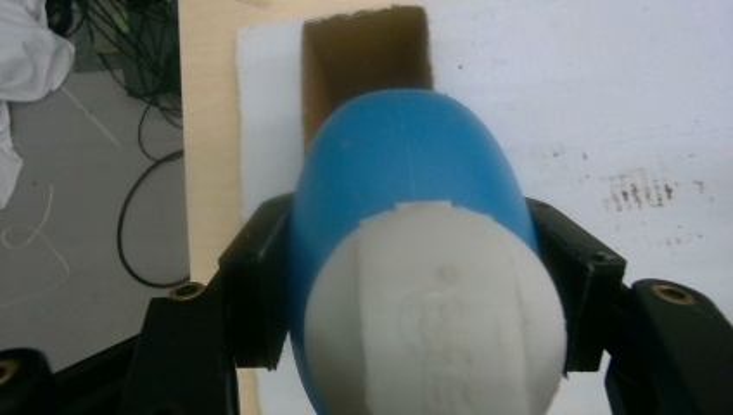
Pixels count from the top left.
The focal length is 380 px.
[INFO] sensor-to-surface at 607,83 distance: 0.42 meters
[INFO] the surface at 118,272 vs the surface at 457,51 closest: the surface at 457,51
[INFO] the surface at 137,134 distance from viewpoint: 1.25 meters
[INFO] true distance the surface at 607,83 to the surface at 457,51: 0.17 meters
[INFO] camera range to the surface at 147,71: 1.22 meters
